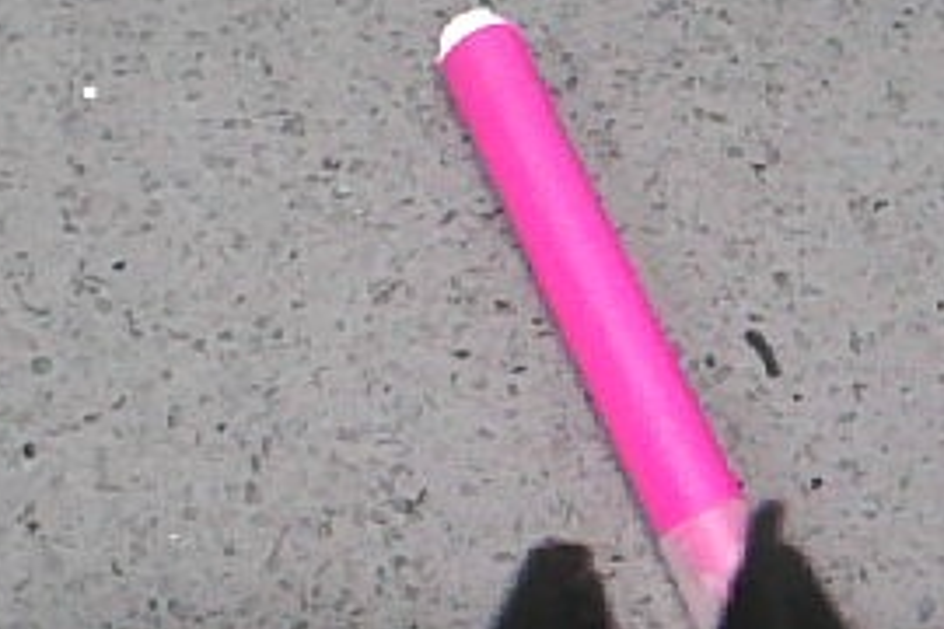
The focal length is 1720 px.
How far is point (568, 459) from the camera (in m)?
0.27
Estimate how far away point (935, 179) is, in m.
0.32
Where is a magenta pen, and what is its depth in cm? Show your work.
Location: (613, 333)
Edge pixels: (565, 336), (645, 299)
Apparent span = sqrt((645 - 565)^2 + (336 - 299)^2) = 88 px
Physical span ≈ 1.4 cm
Depth = focal length * physical span / apparent span = 1720 * 1.4 / 88 = 27.4 cm
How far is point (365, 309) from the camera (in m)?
0.28
